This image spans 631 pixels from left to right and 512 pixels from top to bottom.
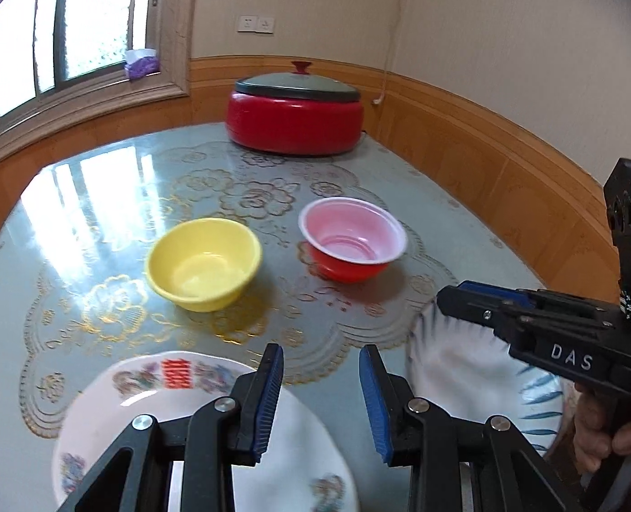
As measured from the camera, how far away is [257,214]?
388 millimetres

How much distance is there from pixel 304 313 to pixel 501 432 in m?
0.230

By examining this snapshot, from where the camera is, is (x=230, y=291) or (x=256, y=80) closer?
(x=230, y=291)

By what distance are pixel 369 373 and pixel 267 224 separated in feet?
0.997

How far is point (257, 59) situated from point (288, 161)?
97.7 cm

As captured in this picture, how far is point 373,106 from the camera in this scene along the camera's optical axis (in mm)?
1521

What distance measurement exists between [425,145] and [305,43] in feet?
2.745

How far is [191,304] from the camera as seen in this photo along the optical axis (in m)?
0.220

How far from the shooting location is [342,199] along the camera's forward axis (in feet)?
1.108

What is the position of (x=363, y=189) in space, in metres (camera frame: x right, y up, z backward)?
(0.085, 0.120, -0.487)

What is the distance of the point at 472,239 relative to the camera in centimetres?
42.7

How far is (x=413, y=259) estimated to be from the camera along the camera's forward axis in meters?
0.360

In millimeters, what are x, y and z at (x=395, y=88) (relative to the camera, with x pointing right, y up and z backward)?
(469, 1009, -1401)

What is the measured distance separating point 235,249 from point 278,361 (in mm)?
209

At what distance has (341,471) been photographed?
0.125 m

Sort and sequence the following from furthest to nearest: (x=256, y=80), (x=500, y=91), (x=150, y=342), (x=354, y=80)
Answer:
(x=354, y=80)
(x=500, y=91)
(x=256, y=80)
(x=150, y=342)

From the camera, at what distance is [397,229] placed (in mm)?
308

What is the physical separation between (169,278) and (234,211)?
154 mm

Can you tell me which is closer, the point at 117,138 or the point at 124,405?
the point at 124,405

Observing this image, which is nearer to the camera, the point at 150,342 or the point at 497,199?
the point at 150,342

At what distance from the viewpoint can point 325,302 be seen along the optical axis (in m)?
0.288

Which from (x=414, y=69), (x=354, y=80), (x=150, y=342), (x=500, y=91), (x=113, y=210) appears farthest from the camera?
(x=354, y=80)

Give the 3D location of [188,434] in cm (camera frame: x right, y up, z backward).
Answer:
(-3.4, -4.7, -5.7)
